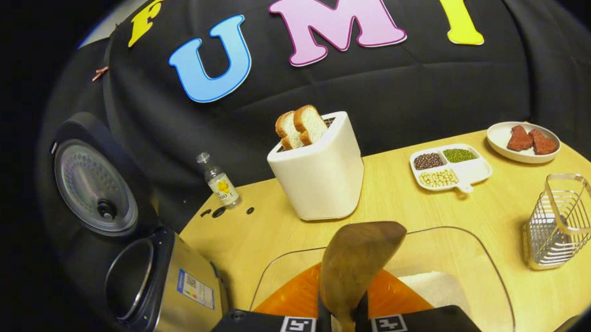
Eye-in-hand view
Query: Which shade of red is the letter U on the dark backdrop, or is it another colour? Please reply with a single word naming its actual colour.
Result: Blue
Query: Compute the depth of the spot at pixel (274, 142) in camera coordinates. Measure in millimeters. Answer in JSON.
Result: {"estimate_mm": 665}
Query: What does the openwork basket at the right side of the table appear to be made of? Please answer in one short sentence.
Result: The basket appears to be made of metal wire.
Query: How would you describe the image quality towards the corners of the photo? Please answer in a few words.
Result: Dark, with wide-angle lens distortion
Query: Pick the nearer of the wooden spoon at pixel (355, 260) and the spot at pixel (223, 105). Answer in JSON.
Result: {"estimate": "wooden spoon at pixel (355, 260)"}
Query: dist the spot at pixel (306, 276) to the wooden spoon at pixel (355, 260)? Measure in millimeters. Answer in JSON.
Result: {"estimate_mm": 43}
